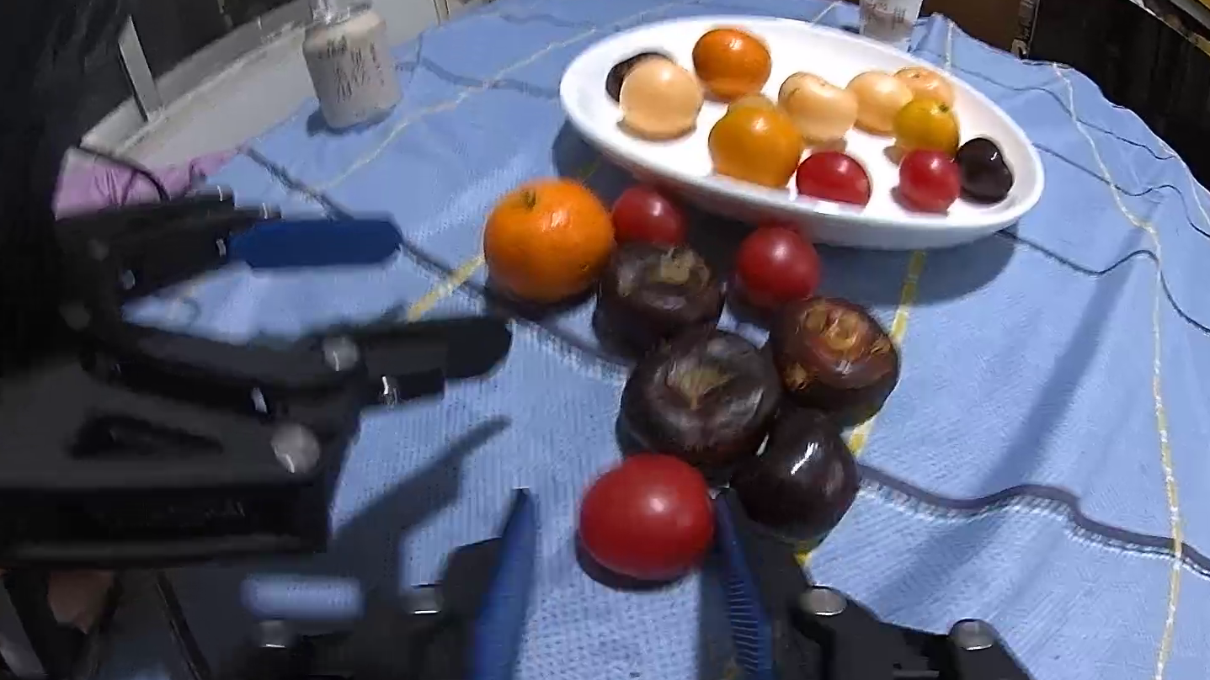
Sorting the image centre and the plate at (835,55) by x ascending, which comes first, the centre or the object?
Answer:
The centre.
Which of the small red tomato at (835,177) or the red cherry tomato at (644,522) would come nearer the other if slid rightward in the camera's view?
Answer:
The red cherry tomato.
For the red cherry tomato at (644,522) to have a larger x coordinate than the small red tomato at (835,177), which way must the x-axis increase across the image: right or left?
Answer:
Left.
